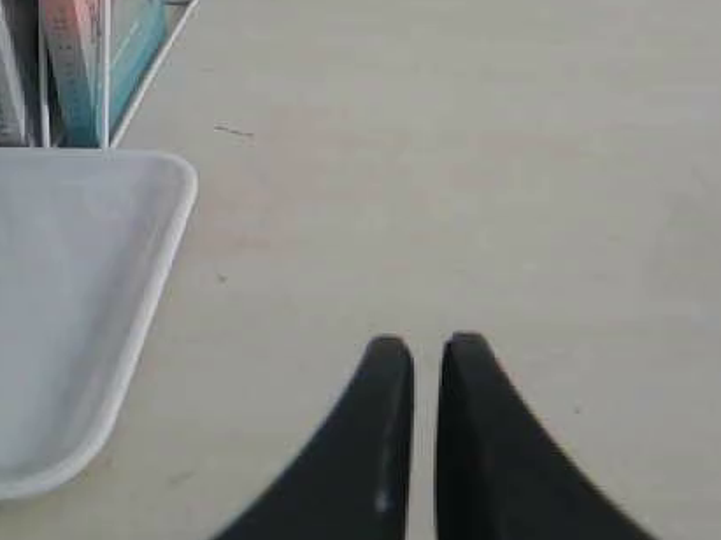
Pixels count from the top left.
* **end effector to the tray at <0, 311> axial:** 0.215m
* **the tray at <0, 311> horizontal side vs hand:** Left
